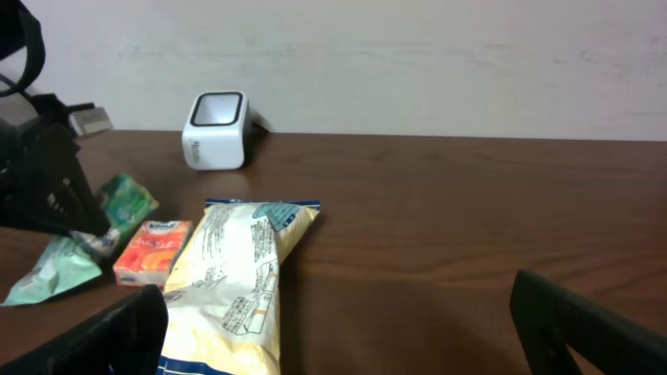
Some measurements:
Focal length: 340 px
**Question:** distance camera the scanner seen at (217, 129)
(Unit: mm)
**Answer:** 482 millimeters

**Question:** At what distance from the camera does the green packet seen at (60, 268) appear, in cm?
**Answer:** 29.6 centimeters

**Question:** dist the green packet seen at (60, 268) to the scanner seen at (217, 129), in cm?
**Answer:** 25.3 centimeters

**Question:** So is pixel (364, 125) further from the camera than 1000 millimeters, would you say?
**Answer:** no

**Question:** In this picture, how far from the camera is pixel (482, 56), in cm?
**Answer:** 52.6 centimeters

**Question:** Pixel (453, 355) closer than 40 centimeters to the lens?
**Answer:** yes

